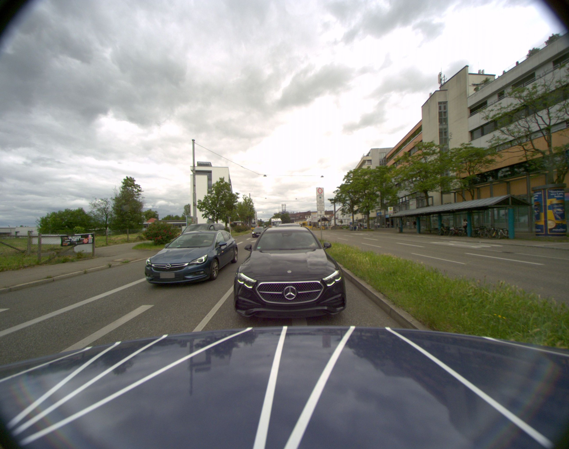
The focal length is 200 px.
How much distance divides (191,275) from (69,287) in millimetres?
4321

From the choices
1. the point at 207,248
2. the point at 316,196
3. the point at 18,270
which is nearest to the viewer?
the point at 207,248

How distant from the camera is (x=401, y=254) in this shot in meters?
11.0

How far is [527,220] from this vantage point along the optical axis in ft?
68.3

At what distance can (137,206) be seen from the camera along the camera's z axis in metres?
48.3

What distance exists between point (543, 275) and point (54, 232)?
58.3 metres

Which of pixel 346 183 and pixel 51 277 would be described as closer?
pixel 51 277

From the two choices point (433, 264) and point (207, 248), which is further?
point (433, 264)

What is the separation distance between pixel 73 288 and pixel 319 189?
1306 cm

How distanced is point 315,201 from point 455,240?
14.4 meters

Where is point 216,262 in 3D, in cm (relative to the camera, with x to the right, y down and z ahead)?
(-214, 111, 618)

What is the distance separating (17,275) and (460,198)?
43.7 m

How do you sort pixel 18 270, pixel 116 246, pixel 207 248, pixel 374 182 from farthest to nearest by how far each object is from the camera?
pixel 374 182 → pixel 116 246 → pixel 18 270 → pixel 207 248

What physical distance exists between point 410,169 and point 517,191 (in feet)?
37.8

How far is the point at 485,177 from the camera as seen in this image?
32358 millimetres

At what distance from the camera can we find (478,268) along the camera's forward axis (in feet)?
24.8

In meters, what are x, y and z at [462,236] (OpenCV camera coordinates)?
(18.58, 0.97, 21.03)

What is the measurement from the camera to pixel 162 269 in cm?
496

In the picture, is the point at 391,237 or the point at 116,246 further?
the point at 391,237

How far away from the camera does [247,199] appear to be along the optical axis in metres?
54.4

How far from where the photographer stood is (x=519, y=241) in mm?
15929

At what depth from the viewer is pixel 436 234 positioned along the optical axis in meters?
24.4

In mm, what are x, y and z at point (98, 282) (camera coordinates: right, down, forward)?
(-6094, 1814, 6513)
